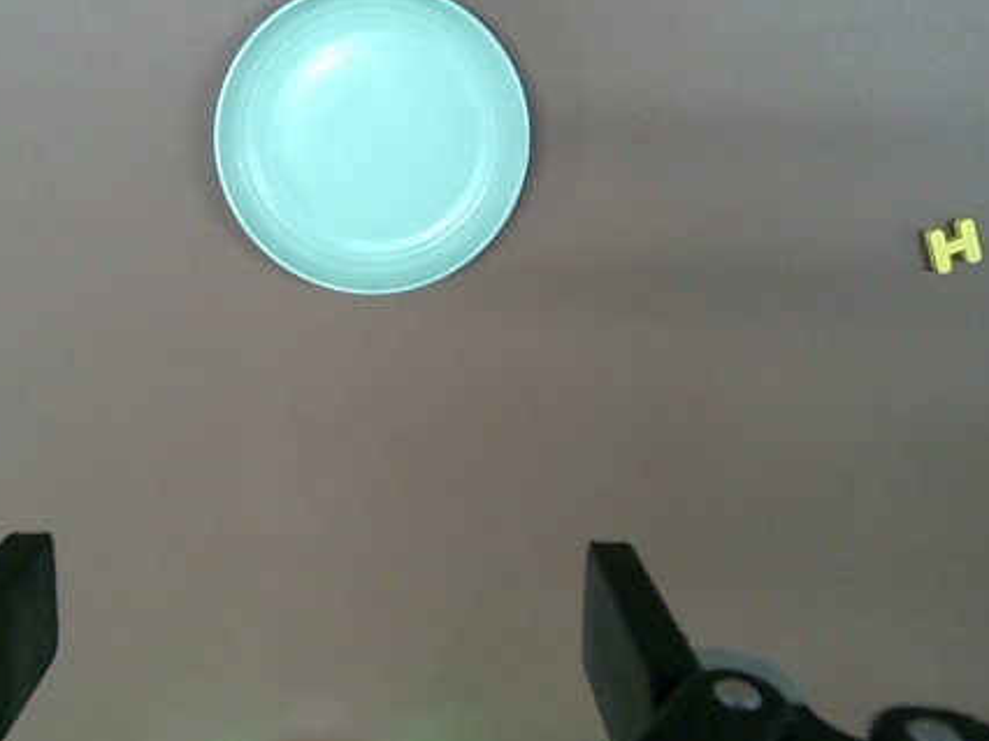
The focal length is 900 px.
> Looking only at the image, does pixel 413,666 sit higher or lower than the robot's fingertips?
Pixel 413,666 is lower in the image.
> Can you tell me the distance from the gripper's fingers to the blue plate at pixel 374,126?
Estimated at 17.5 inches.
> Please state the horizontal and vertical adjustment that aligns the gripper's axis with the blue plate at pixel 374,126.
You'd move 0.3 inches right and 4.0 inches up.
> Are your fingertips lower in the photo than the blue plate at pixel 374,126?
Yes.
